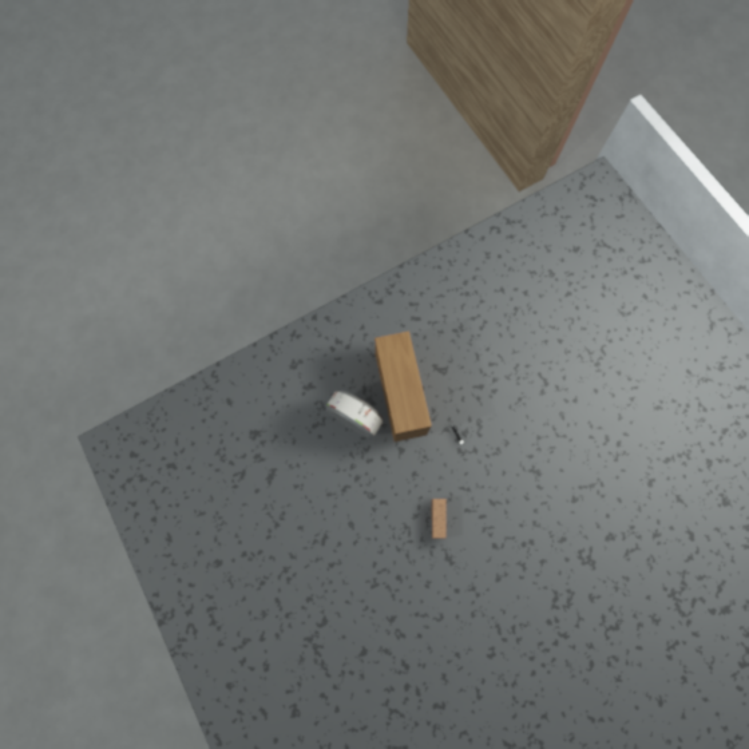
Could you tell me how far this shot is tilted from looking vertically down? Approximately 16 degrees.
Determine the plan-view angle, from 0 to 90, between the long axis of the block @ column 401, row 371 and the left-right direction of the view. Approximately 78 degrees.
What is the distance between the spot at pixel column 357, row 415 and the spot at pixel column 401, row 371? Approximately 0.092 meters.
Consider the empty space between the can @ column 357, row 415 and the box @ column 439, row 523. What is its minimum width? Approximately 0.126 meters.
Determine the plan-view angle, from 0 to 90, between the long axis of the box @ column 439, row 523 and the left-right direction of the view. Approximately 89 degrees.
